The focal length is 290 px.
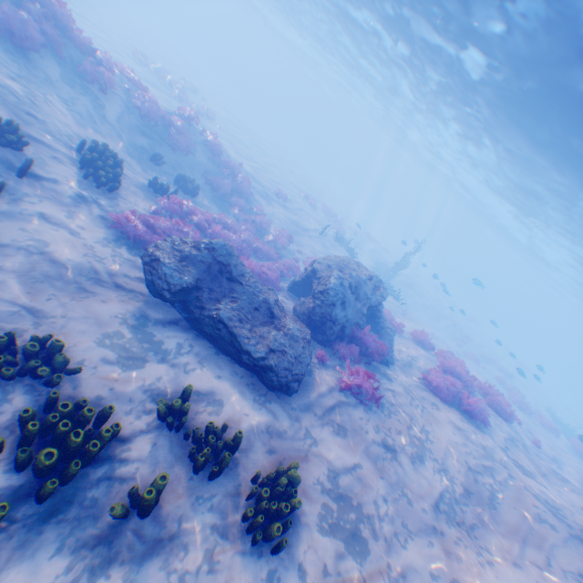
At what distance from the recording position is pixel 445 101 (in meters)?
22.2

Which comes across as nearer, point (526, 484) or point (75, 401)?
point (75, 401)

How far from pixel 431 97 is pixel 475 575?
94.6ft

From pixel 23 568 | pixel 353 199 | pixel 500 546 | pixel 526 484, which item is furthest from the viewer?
pixel 353 199

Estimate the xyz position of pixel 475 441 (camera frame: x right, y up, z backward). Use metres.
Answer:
(5.72, -4.65, -9.04)

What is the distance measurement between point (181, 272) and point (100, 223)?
3506 millimetres

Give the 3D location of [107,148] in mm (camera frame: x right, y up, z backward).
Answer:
(-6195, 4818, -9789)

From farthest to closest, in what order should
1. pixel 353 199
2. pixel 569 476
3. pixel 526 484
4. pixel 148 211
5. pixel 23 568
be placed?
pixel 353 199 > pixel 569 476 > pixel 148 211 > pixel 526 484 > pixel 23 568

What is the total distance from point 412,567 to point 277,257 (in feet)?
41.6

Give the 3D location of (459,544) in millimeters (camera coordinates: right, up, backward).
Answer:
(3432, -5162, -5953)

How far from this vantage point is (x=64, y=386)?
16.1 feet

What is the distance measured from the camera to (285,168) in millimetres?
34438

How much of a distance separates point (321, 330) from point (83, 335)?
21.0ft

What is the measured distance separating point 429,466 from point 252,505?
16.4ft

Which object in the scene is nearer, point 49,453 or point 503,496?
point 49,453

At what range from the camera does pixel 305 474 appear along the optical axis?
227 inches

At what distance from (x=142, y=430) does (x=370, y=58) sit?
3372 centimetres

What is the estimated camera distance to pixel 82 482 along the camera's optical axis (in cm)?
416

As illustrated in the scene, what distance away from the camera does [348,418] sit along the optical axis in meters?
7.30

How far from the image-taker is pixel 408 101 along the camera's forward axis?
28.8 m

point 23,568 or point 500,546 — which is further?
point 500,546

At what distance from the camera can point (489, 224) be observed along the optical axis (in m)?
51.6

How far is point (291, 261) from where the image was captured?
15492 mm
